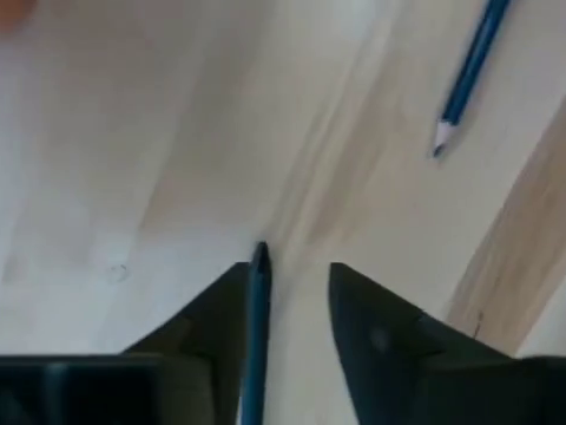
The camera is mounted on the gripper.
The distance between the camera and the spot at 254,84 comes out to 13.9 cm.
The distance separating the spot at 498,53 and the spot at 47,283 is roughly 19.6 cm.
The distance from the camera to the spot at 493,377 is 4.5 cm.
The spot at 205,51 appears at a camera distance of 13.5 cm.
